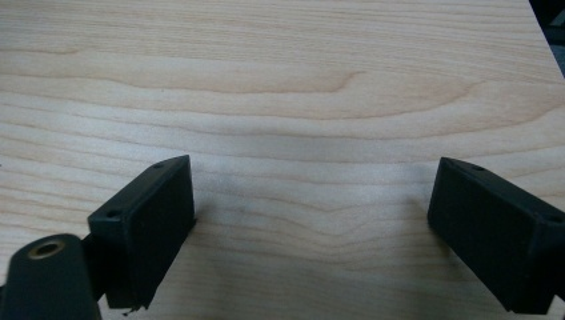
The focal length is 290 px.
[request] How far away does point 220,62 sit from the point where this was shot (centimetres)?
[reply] It's about 13.5 centimetres away.
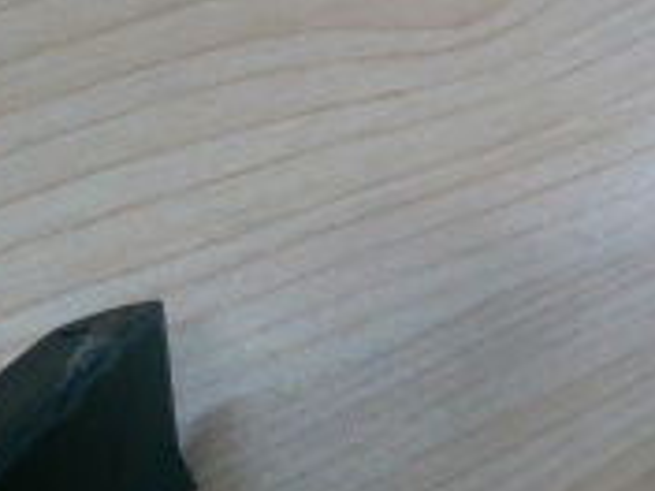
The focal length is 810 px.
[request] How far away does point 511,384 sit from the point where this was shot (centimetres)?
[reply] It's about 10.3 centimetres away.
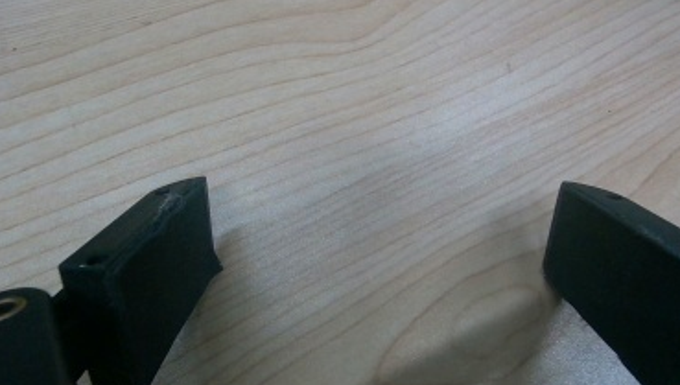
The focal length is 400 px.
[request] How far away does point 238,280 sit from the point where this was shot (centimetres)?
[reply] It's about 10.0 centimetres away.
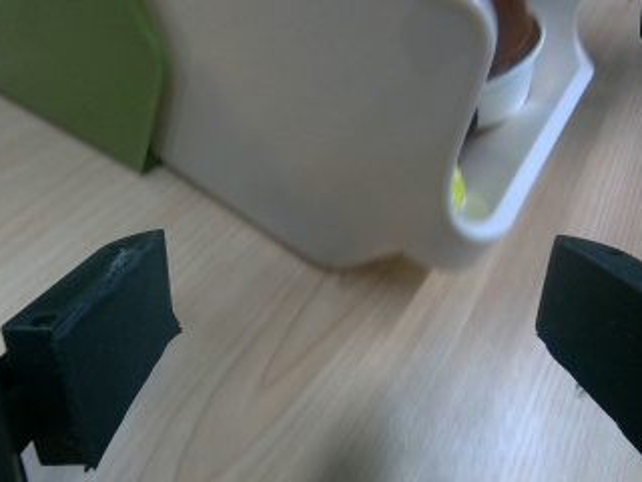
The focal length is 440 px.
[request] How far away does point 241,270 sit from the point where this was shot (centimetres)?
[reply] It's about 17.1 centimetres away.
